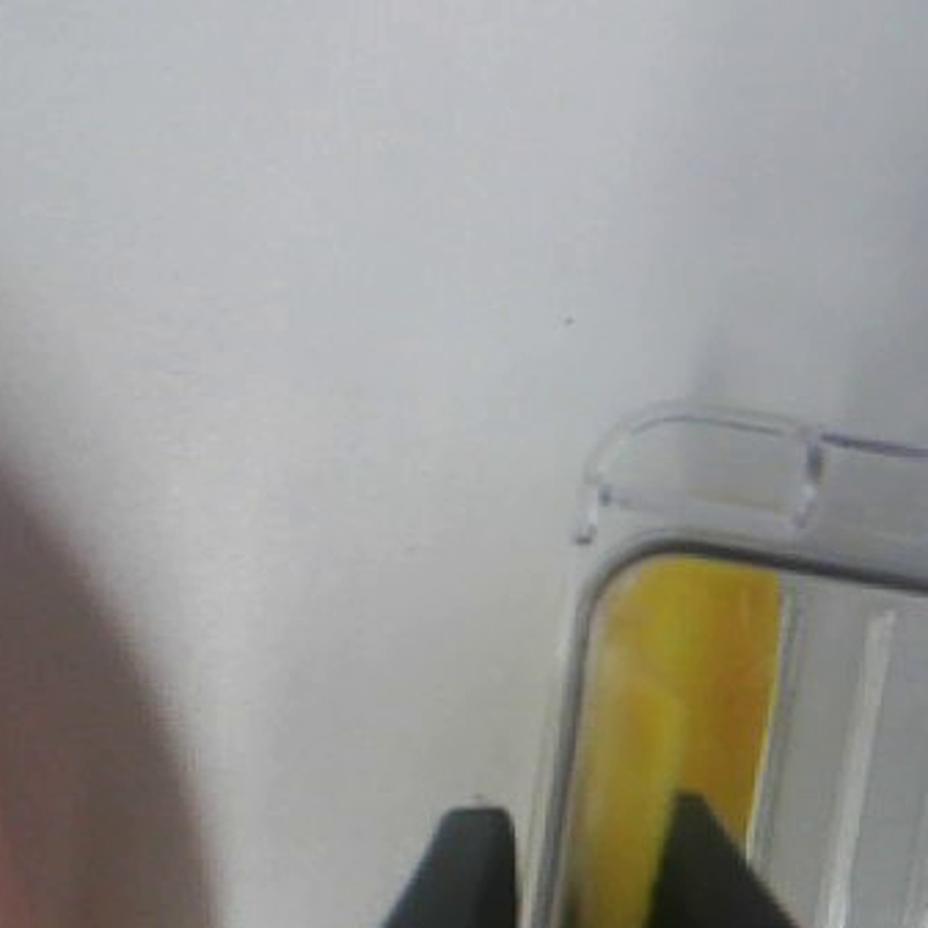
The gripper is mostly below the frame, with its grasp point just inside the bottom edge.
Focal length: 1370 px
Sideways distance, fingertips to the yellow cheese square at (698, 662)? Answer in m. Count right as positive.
0.019
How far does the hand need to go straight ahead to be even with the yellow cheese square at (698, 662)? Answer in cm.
5.5
